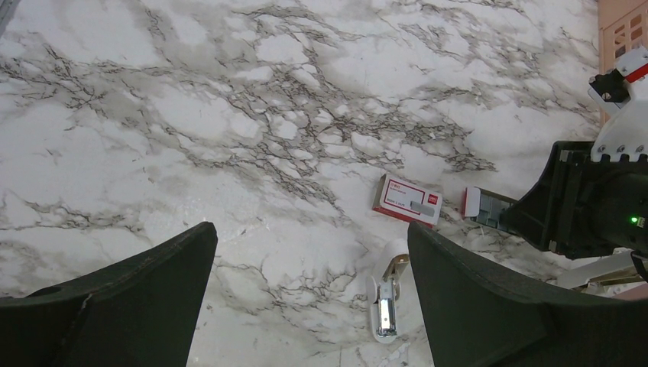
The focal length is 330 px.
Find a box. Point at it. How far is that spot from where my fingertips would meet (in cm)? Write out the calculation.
Where the fingertips would meet: at (310, 229), depth ~ 14.9 cm
Box: at (403, 200), depth ~ 34.8 cm
Forward = object depth - fingertip depth = 34.8 - 14.9 = 19.9 cm
Right of the fingertips ~ 8.8 cm
Down from the fingertips ~ -0.5 cm
Straight-line distance = sqrt(forward**2 + right**2 + down**2) = sqrt(19.9**2 + 8.8**2 + (-0.5)**2) = 21.8 cm
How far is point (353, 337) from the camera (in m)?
0.323
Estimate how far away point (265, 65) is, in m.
0.370
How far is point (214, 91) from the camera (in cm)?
35.1
